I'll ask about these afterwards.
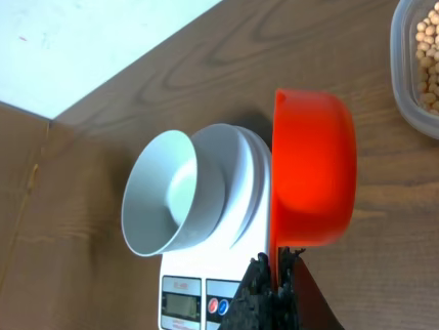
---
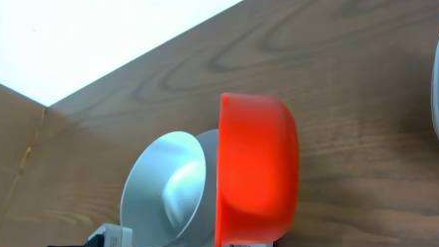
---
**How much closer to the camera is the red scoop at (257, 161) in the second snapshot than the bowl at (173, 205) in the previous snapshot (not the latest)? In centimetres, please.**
26.9 cm

